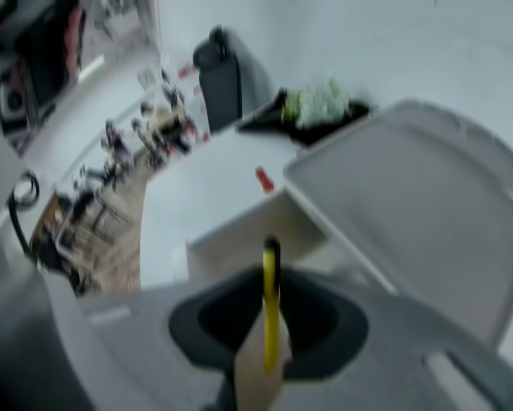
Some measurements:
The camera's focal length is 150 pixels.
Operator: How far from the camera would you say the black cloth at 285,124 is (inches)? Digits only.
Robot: 12.0
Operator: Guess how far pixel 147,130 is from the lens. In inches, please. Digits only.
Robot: 75.5
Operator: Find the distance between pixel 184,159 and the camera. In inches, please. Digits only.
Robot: 18.0
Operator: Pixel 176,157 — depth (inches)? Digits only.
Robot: 65.9
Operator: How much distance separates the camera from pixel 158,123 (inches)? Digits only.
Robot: 74.3
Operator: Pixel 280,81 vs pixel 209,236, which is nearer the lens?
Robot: pixel 209,236
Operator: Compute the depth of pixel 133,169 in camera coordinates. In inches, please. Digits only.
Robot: 152.5
